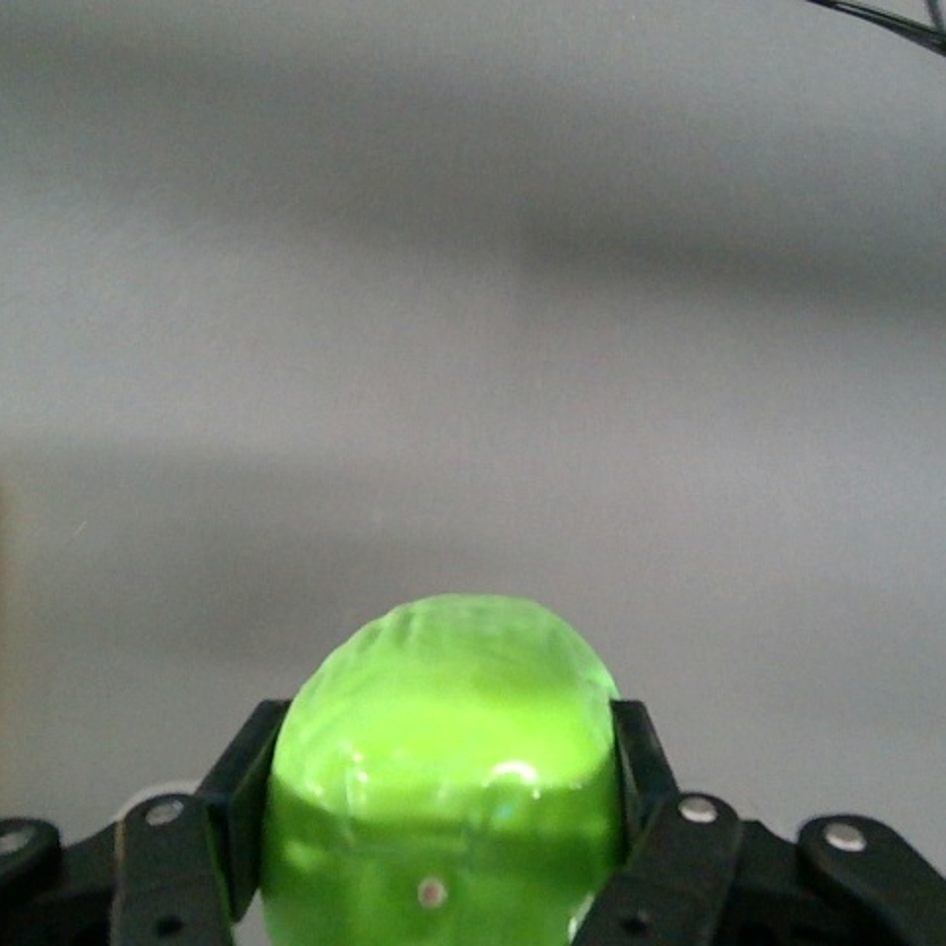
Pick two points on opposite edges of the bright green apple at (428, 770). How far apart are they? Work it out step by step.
True size ≈ 5.8 cm
Edges: (270, 770), (619, 770)
Apparent size = 619 − 270 = 349 px
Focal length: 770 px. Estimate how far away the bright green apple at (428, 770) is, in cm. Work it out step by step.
Distance = focal length × true size ÷ apparent size = 770 × 5.8 ÷ 349 = 12.8 cm
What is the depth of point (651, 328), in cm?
41.7
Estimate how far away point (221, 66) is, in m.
0.40
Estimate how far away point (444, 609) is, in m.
0.15
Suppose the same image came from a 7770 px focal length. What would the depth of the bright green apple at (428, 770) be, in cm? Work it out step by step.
Distance = focal length × true size ÷ apparent size = 7770 × 5.8 ÷ 349 = 129.1 cm
